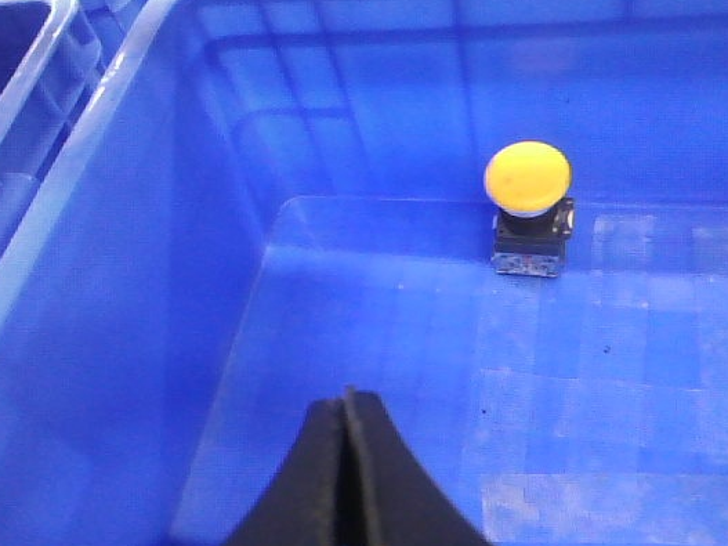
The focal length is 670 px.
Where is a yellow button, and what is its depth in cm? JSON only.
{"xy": [528, 174], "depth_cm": 30.3}
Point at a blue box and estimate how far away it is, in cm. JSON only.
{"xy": [252, 237], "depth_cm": 39.6}
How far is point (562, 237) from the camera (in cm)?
32.8
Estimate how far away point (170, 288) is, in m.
0.317
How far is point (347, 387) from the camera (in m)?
0.326
